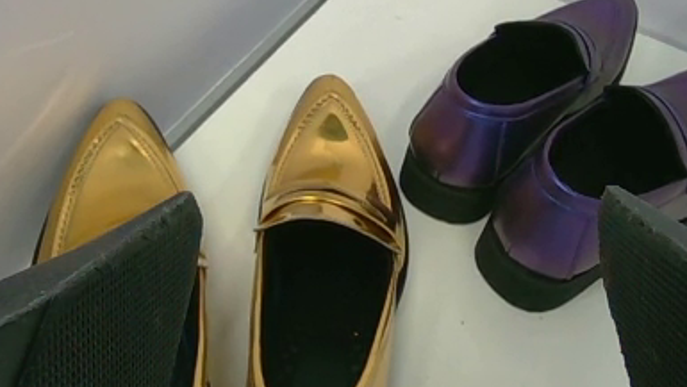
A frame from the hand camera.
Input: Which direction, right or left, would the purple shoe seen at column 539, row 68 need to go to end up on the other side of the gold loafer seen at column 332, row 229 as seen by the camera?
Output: left
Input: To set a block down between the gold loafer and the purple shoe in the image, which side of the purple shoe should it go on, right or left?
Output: left
